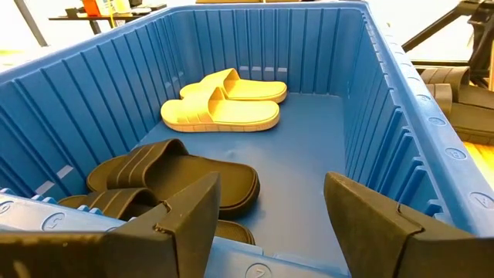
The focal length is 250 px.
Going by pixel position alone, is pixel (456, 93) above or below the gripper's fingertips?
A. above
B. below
A
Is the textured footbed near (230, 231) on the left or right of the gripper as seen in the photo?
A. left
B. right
A
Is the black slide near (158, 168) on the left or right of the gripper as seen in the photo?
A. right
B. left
B
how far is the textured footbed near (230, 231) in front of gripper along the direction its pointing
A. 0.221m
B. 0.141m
B
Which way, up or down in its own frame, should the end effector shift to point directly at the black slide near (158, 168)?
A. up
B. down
B
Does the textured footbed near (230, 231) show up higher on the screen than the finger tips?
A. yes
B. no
B
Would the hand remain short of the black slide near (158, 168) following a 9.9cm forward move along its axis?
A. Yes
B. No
A
